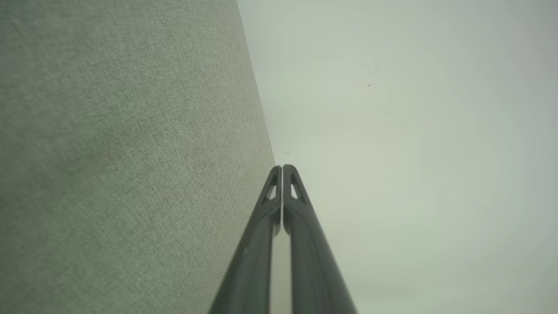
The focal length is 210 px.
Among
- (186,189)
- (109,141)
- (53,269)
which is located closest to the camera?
(53,269)

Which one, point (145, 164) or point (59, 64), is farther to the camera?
point (145, 164)

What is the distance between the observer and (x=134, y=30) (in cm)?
17.1

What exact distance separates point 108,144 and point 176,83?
0.099 meters

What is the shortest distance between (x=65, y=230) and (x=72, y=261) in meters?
0.019

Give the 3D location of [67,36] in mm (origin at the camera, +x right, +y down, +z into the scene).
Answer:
(-131, -79, 122)

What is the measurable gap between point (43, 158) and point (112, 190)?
0.141ft

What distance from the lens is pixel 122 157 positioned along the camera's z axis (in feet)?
0.499

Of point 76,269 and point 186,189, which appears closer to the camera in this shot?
point 76,269

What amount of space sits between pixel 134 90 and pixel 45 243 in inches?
4.68

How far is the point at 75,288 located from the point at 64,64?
135mm

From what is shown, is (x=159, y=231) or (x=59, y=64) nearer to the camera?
(x=59, y=64)

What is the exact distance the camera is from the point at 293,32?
1.498 feet

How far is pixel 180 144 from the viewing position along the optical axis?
0.686 ft

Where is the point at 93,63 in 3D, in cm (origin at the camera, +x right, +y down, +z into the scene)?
(-12.5, -6.9, 13.7)

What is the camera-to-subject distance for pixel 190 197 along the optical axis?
217 millimetres

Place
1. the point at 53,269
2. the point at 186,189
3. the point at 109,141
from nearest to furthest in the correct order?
the point at 53,269
the point at 109,141
the point at 186,189

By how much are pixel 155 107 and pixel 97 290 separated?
5.64 inches

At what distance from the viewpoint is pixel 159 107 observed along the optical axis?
0.190 m

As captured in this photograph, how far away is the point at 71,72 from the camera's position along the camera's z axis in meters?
0.123

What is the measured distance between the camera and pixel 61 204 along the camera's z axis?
0.378 ft

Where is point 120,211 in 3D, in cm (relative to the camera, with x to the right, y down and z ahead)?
(-11.3, 3.3, 14.8)

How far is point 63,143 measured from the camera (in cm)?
11.7
